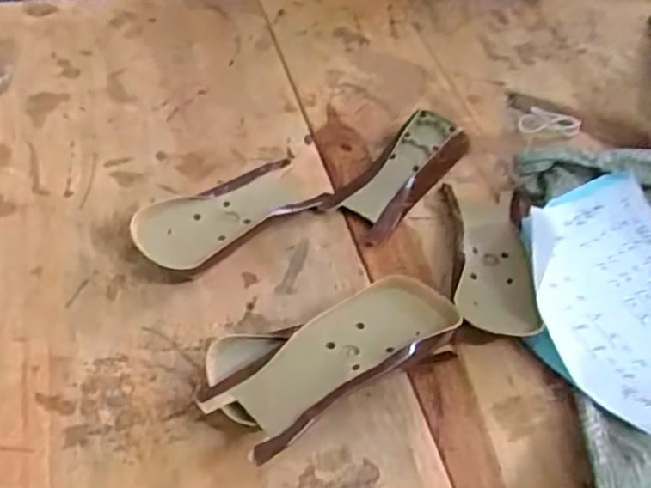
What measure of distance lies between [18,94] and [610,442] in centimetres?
40.5

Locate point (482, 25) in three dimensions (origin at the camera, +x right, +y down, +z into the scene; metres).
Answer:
(0.137, -0.192, 0.586)

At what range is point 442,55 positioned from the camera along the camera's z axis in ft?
1.785

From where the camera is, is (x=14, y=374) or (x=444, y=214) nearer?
(x=14, y=374)

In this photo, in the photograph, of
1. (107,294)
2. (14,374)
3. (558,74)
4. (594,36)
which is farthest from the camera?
(594,36)

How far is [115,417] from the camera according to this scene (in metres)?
0.304

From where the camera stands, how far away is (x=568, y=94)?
1.713 feet

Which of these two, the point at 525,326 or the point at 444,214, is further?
the point at 444,214

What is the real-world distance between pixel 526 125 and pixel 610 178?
0.084 m

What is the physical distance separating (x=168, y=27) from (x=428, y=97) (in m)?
0.206

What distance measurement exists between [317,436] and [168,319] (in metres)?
0.099

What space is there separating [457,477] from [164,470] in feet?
0.432

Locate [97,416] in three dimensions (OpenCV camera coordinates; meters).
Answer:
(-0.103, 0.078, 0.304)

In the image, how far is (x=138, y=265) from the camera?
363 mm

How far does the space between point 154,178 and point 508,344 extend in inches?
9.02

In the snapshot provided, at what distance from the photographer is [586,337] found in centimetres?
34.9

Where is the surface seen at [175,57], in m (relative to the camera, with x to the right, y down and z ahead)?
(-0.111, -0.137, 0.492)

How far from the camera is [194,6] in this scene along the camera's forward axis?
54.1cm

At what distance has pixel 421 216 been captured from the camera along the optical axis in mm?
414

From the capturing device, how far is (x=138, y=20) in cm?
51.8

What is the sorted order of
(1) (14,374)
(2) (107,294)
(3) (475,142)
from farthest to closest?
(3) (475,142) → (2) (107,294) → (1) (14,374)

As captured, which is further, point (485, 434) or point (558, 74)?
point (558, 74)

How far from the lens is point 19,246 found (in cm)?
36.7
